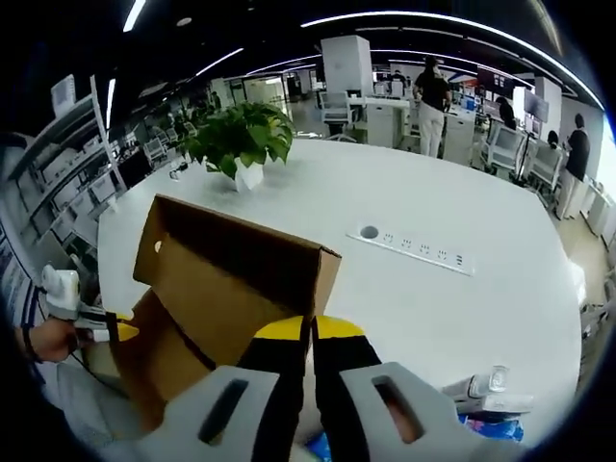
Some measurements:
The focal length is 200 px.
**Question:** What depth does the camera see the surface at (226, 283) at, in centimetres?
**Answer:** 18.7

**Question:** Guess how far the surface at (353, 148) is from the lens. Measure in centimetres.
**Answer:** 85.1

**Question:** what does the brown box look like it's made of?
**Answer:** cardboard

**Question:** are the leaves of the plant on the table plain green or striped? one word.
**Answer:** green

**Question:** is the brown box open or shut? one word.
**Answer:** open

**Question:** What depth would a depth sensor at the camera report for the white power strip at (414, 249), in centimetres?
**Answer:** 37.6

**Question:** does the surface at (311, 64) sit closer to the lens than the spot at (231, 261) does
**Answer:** no

